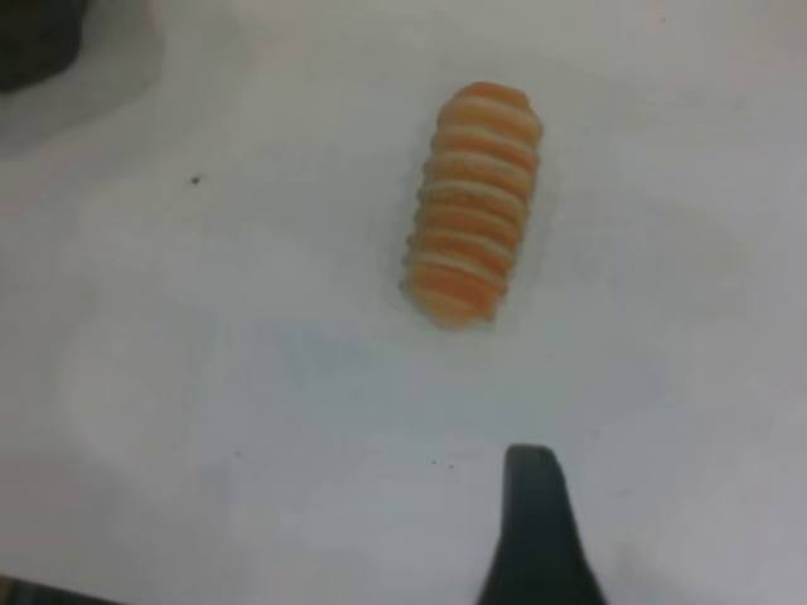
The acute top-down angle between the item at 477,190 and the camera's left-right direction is 77 deg.
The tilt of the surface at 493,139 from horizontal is 11 deg.
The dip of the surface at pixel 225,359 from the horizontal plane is 0 deg.
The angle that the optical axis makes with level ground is 70 deg.
